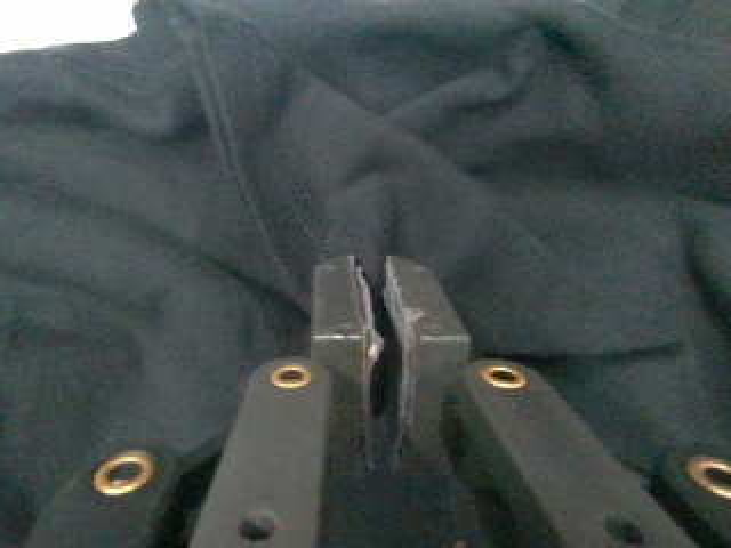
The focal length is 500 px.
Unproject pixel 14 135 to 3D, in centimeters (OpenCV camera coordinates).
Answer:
(-8.2, -3.3, 10.9)

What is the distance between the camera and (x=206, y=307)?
0.105 meters

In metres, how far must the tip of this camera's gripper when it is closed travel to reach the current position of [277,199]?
0.030

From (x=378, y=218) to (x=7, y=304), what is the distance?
82mm

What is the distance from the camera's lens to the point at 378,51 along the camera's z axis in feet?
0.337

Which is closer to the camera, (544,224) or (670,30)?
(544,224)

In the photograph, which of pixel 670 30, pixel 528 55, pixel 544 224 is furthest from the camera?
pixel 670 30

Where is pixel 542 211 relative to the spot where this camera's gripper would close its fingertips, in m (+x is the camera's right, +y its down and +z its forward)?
(0.045, -0.022, 0.014)

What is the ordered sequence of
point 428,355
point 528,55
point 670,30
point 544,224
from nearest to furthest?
point 428,355, point 528,55, point 544,224, point 670,30

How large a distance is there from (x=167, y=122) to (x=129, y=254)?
3.3cm

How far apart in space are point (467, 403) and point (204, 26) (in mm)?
98

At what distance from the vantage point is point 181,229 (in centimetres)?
11.4

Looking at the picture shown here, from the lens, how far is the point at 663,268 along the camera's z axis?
0.127 meters

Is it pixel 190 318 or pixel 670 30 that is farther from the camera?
pixel 670 30

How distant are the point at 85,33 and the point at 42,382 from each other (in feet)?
0.477

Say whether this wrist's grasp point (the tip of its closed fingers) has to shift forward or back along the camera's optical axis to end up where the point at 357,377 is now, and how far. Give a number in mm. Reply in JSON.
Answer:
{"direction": "back", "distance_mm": 33}

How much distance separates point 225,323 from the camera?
4.10 inches

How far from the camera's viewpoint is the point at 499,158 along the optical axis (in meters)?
0.118

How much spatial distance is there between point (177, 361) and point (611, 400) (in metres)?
0.090

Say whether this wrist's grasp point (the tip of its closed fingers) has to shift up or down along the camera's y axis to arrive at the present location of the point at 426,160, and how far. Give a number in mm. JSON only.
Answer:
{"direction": "up", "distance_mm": 32}

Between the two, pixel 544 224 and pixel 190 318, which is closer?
pixel 190 318

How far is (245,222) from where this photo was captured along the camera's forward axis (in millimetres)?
115

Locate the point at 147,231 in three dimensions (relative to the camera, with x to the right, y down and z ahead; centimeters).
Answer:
(-5.1, -1.0, 11.3)

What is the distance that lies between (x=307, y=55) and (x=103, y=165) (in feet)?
0.180

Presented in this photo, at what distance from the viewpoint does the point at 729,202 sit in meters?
0.131

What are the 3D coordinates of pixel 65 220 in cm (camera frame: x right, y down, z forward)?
(-6.9, -1.2, 10.7)

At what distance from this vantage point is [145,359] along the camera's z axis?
10.1 cm
